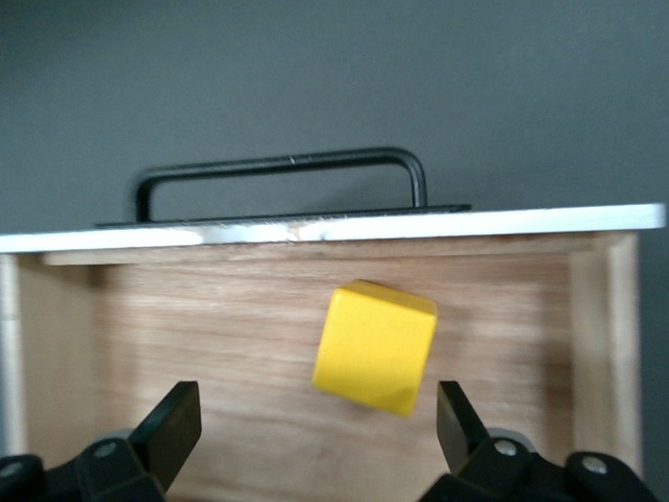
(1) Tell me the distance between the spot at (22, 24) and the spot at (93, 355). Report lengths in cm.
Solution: 34.5
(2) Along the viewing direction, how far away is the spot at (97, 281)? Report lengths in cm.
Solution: 28.8
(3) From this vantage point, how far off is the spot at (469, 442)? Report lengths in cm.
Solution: 11.3
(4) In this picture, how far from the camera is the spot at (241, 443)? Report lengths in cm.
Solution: 28.2
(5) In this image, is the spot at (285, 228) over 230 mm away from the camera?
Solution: nope
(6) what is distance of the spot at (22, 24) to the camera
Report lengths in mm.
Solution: 397
